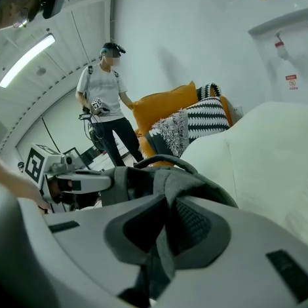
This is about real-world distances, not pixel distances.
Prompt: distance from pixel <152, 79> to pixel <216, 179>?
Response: 154.6 centimeters

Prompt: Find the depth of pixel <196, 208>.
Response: 7.4 centimeters

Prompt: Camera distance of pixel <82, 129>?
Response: 244.2 centimeters

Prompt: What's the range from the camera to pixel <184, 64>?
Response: 64.9 centimeters

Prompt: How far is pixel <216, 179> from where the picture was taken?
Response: 25.7 centimeters

